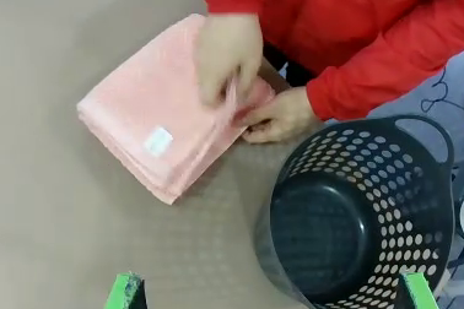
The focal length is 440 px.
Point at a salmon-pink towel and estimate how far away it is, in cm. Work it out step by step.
Location: (162, 123)
Opposite edges: (130, 56), (221, 153)
Size in the image = sqrt((221 - 130)^2 + (153 - 56)^2) = 133 px
Real size: about 20.1 cm
Distance from the camera = focal length * real size / size in the image = 440 * 20.1 / 133 = 66.5 cm
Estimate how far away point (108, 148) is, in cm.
62.1
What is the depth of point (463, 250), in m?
1.633
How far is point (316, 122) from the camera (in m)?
0.663
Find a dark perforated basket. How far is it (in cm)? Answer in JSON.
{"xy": [360, 225], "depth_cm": 70.5}
